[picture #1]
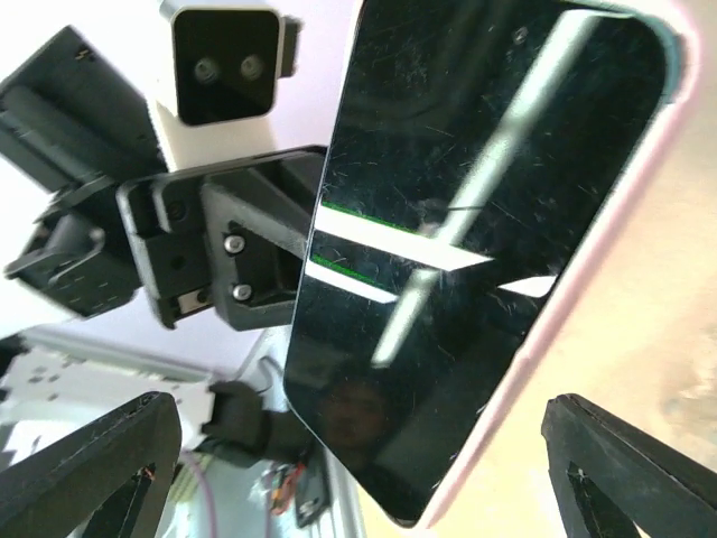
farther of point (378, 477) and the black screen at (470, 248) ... Point (378, 477).
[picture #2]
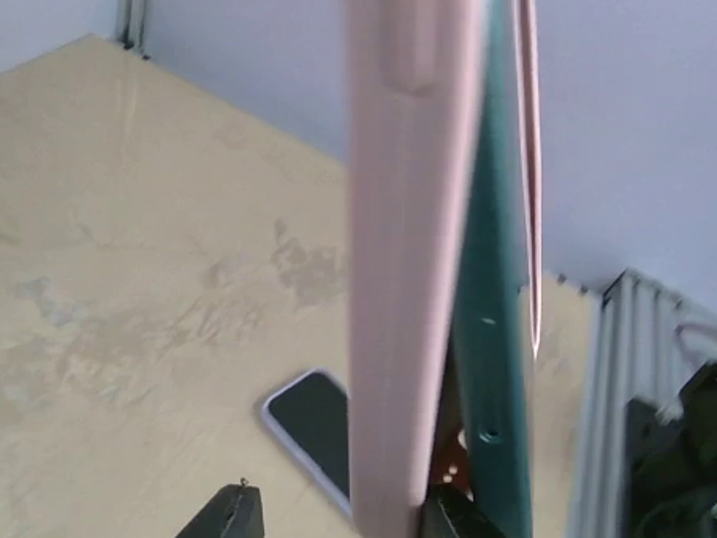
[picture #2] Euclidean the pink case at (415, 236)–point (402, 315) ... 1 cm.
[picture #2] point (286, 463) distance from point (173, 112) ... 45 cm.
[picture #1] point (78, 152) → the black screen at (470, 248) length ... 20 cm.
